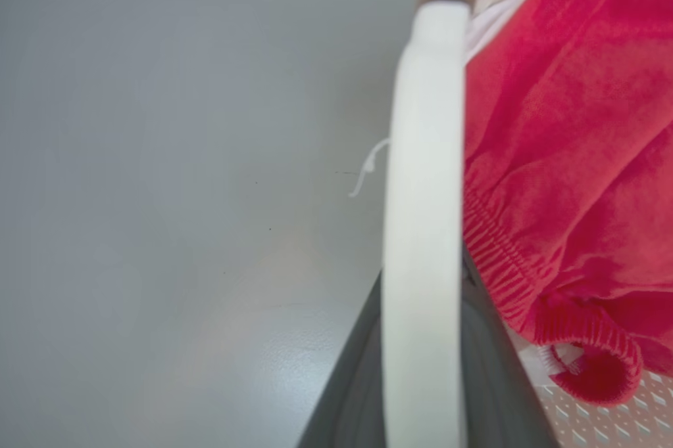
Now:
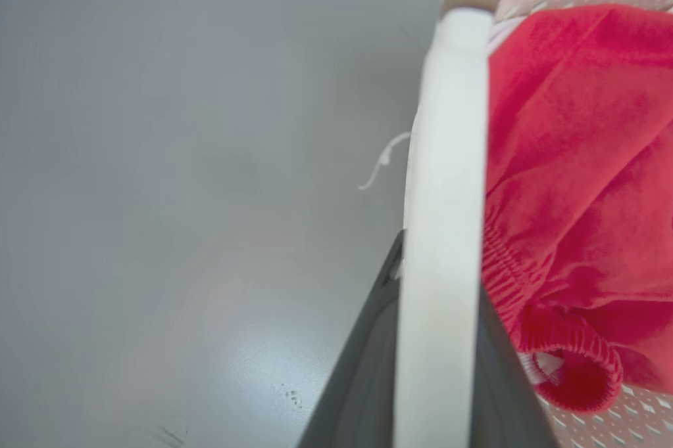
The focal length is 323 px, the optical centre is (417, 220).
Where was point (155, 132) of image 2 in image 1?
[128, 140]
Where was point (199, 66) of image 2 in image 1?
[172, 59]
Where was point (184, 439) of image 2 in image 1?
out of view
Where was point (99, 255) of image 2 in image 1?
[73, 284]
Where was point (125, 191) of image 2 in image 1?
[99, 210]
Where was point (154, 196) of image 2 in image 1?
[130, 214]
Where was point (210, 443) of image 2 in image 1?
out of view
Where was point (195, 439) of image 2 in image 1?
out of view
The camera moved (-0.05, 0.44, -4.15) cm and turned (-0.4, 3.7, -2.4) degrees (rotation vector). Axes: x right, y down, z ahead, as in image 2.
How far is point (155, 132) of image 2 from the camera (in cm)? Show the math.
Match in image 1: (128, 140)
Lens distortion: too large to triangulate
Estimated depth ≈ 21.0 cm
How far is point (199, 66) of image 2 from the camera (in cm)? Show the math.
Match in image 1: (172, 59)
Lens distortion: too large to triangulate
Estimated depth ≈ 20.6 cm
